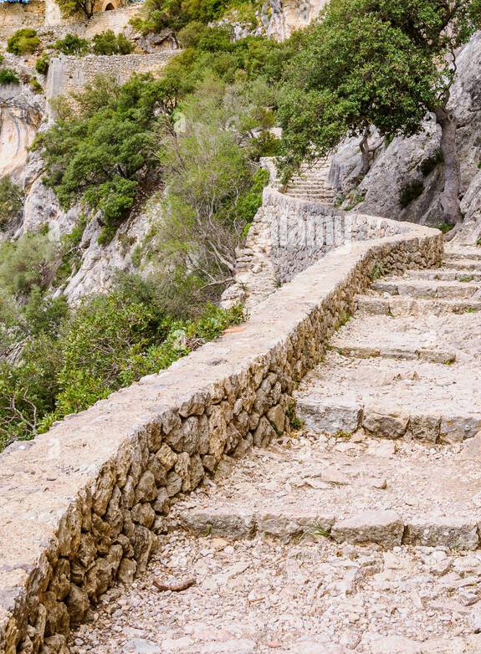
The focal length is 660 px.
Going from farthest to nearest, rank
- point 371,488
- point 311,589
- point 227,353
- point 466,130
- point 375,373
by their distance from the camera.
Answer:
point 466,130
point 375,373
point 227,353
point 371,488
point 311,589

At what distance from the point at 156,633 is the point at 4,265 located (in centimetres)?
2885

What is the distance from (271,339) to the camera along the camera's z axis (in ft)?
19.1

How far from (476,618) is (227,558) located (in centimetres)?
139

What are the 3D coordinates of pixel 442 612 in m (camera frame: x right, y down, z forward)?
(0.99, 1.38, 3.25)

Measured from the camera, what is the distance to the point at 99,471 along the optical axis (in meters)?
3.51

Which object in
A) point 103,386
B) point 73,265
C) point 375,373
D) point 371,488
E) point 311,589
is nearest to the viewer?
point 311,589

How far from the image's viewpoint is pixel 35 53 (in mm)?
46538

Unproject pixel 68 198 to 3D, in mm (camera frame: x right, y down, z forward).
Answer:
(-8096, -6152, 31676)

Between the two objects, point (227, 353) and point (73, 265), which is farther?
point (73, 265)

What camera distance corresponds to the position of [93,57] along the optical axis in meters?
41.7

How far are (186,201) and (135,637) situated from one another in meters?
17.7

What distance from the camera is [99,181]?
30208 mm

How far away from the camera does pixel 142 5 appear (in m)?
45.4

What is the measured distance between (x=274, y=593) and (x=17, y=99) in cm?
4525

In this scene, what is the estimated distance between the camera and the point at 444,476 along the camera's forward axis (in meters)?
4.70

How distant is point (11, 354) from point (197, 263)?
6824 millimetres

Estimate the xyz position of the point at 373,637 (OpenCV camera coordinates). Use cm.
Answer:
(61, 140, 305)

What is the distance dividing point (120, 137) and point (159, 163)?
3067 mm

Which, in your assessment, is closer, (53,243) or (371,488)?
(371,488)

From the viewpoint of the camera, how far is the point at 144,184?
28554mm

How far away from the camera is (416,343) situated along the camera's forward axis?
7620mm
